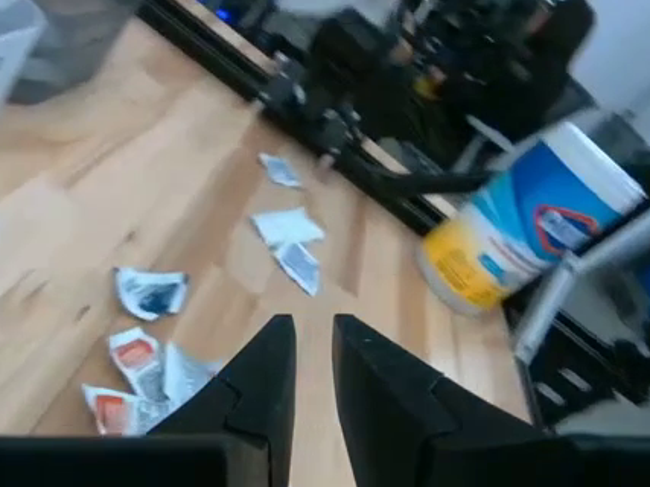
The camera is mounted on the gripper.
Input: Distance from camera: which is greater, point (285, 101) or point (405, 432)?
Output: point (285, 101)
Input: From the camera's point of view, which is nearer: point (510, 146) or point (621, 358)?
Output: point (621, 358)
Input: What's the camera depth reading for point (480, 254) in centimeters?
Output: 54.5
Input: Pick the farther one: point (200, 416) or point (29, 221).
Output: point (29, 221)
